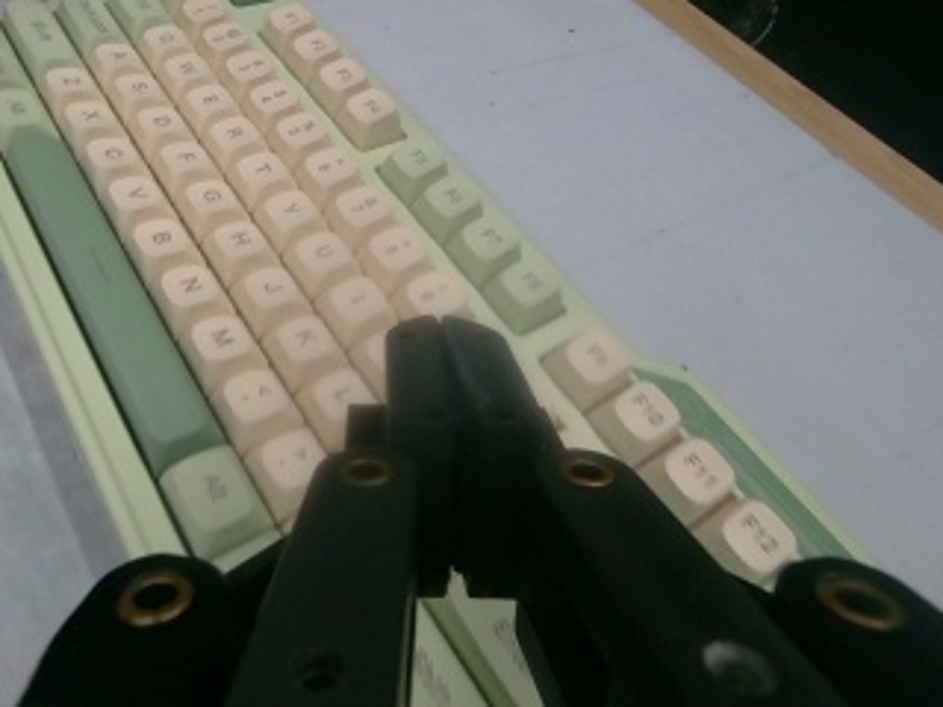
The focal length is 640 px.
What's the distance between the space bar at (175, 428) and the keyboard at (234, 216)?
The real-world distance between the space bar at (175, 428) and the keyboard at (234, 216) is approximately 71 millimetres.
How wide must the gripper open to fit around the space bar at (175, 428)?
The true width of the space bar at (175, 428) is 17 millimetres.
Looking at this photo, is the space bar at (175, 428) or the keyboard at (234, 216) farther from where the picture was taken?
Of the space bar at (175, 428) and the keyboard at (234, 216), the more distant from the viewpoint is the keyboard.
